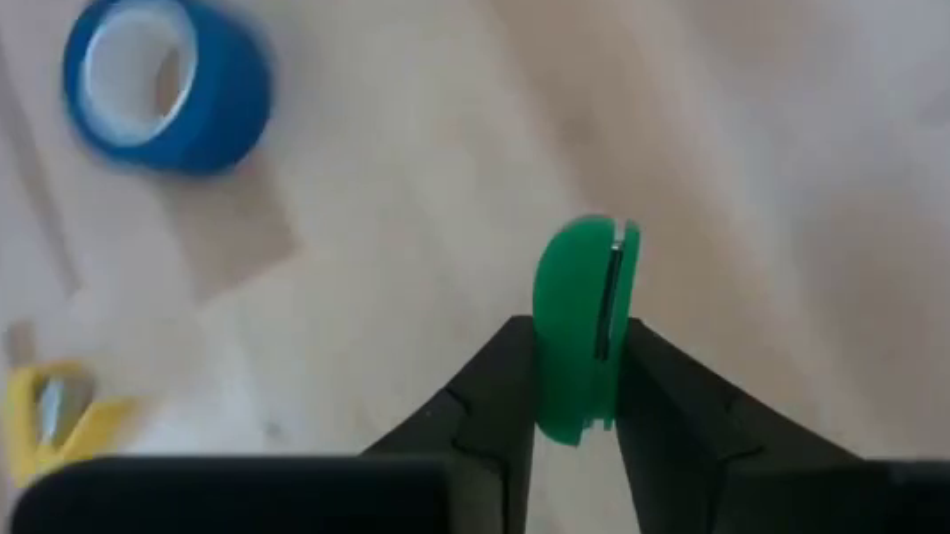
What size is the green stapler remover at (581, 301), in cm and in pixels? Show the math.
Real span: about 4.0 cm
Endpoints: (561, 444), (594, 216)
Span in the image = sqrt((594 - 561)^2 + (444 - 216)^2) = 230 px
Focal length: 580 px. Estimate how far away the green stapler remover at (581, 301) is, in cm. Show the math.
Depth = focal length * real span / span in the image = 580 * 4.0 / 230 = 10.1 cm
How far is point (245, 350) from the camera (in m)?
0.193
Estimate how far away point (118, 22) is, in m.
0.181
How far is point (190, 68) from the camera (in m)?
0.172
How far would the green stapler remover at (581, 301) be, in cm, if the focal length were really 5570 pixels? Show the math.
Depth = focal length * real span / span in the image = 5570 * 4.0 / 230 = 96.9 cm
